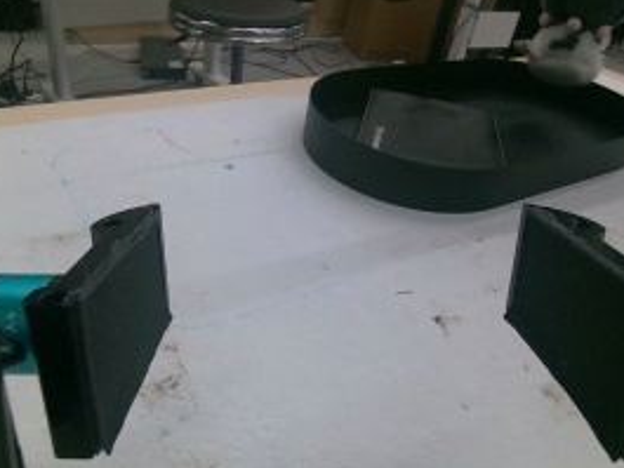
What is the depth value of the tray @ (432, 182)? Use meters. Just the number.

0.291

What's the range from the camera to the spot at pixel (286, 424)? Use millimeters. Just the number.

176

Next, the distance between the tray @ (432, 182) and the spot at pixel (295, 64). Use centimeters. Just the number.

234.7

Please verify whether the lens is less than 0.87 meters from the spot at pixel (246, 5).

no

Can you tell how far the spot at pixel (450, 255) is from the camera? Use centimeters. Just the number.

27.1

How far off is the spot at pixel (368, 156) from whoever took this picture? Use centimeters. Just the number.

29.3

